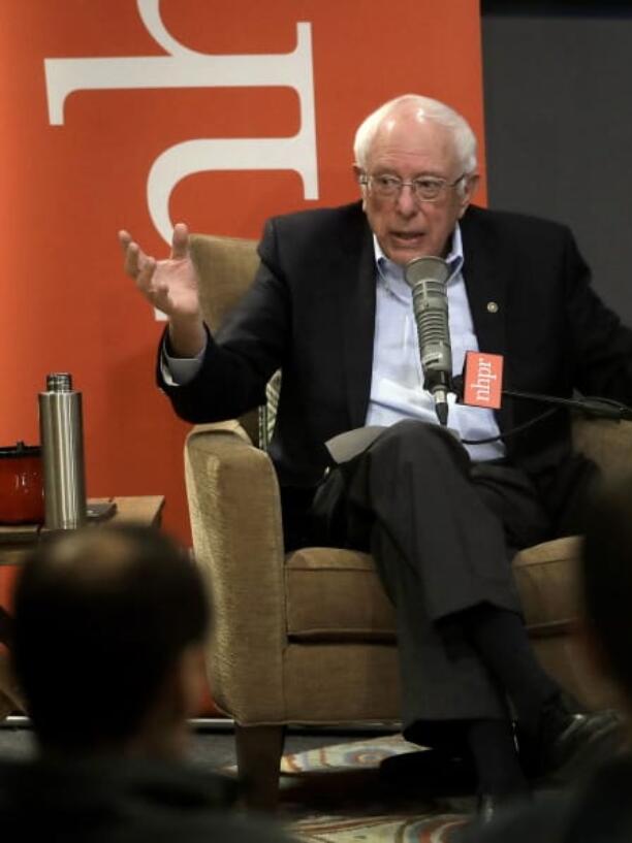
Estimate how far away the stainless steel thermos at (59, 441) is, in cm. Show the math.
Opposite edges: (58, 373), (66, 530)
Physical size parallel to the image plane ≈ 27.7 cm
Apparent size = sqrt((66 - 58)^2 + (530 - 373)^2) = 157 px
Focal length ≈ 3880 px
Distance from the camera = focal length * physical size / apparent size = 3880 * 27.7 / 157 = 684.6 cm
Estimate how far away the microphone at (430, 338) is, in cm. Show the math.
Opposite edges: (435, 256), (440, 423)
Physical size parallel to the image plane ≈ 27.4 cm
Apparent size = sqrt((440 - 435)^2 + (423 - 256)^2) = 167 px
Distance from the camera = focal length * physical size / apparent size = 3880 * 27.4 / 167 = 636.6 cm
